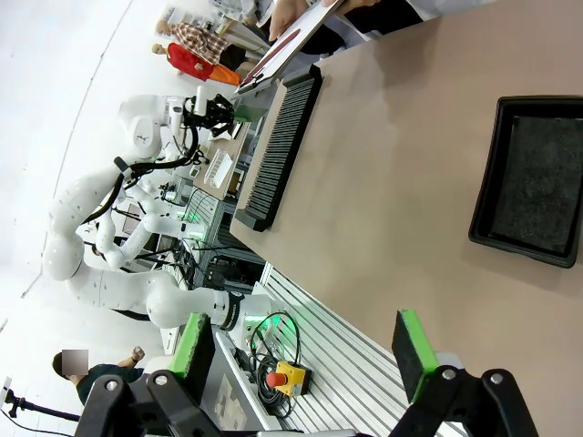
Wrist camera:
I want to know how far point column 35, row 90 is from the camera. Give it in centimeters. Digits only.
341.5
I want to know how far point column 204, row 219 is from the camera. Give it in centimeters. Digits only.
213.6
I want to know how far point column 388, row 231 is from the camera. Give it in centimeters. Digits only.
50.6
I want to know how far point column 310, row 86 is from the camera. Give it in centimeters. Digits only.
84.4
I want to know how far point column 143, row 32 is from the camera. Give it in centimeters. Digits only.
394.2
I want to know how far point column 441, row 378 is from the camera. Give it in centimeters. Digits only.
9.9
